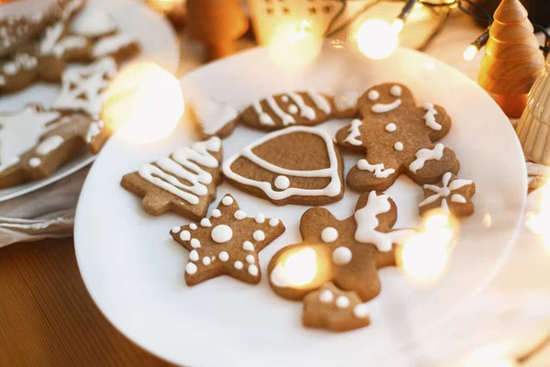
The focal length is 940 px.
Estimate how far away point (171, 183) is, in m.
0.565
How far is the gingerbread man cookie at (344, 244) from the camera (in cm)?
50.9
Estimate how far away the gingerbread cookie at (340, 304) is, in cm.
48.5
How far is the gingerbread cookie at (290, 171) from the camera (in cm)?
56.3
